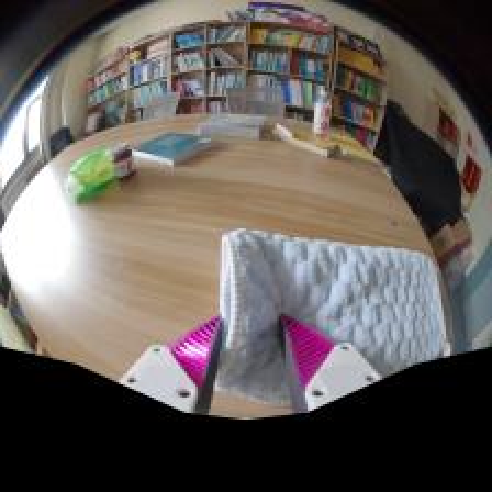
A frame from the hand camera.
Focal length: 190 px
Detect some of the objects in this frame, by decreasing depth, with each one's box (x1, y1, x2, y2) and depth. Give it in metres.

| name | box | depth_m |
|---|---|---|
| gray chair | [143, 92, 180, 121] | 1.505 |
| wooden bookshelf | [332, 40, 389, 152] | 1.478 |
| yellow book | [362, 108, 373, 127] | 1.330 |
| gray chair | [226, 86, 286, 116] | 1.130 |
| yellow book | [272, 123, 380, 167] | 0.580 |
| gray book | [198, 114, 266, 138] | 0.548 |
| white bottle | [312, 86, 332, 138] | 0.515 |
| teal book | [134, 132, 217, 165] | 0.469 |
| dark brown jar | [110, 143, 136, 180] | 0.333 |

